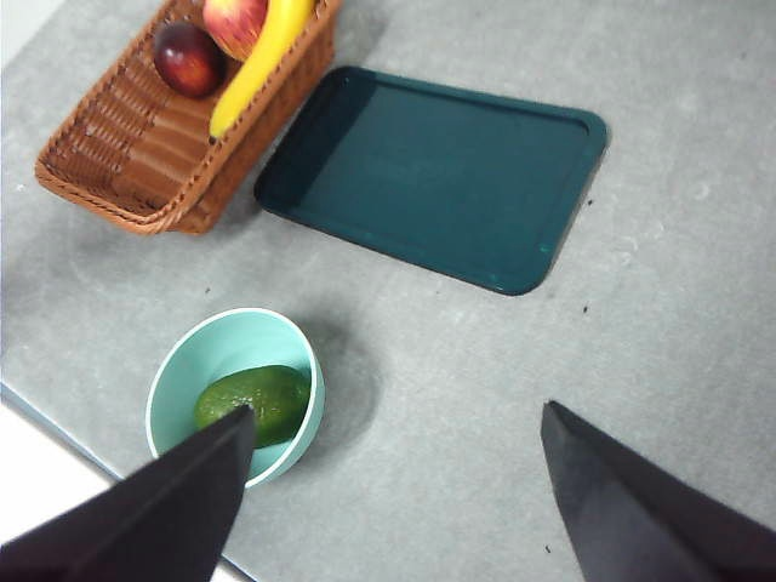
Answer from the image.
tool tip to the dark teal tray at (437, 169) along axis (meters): 0.346
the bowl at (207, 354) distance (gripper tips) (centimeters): 30.4
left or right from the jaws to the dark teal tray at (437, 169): right
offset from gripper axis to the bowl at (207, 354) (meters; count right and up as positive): (-0.137, -0.114)
